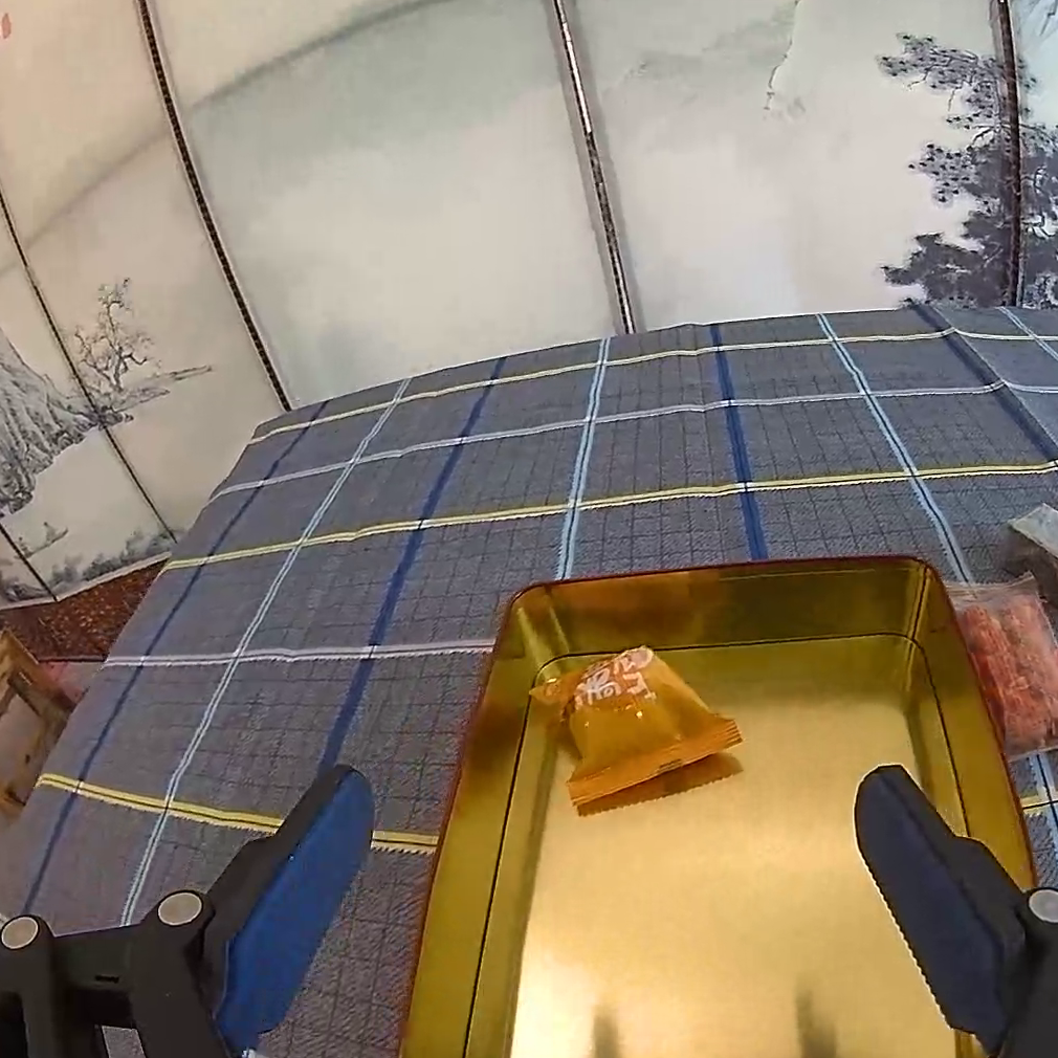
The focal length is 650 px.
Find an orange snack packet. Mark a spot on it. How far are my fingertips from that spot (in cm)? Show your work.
Where the fingertips would meet: pixel (612, 762), depth ≈ 13.1 cm
Orange snack packet: pixel (638, 721), depth ≈ 23.7 cm
Ahead = object depth - fingertip depth = 23.7 - 13.1 = 10.6 cm
Right of the fingertips ≈ 0.9 cm
Down from the fingertips ≈ 1.2 cm
Straight-line distance = √(ahead² + right² + down²) = √(10.6² + 0.9² + 1.2²) = 10.7 cm
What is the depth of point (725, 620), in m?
0.276
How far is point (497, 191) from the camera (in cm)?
62.0
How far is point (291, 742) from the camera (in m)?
0.294
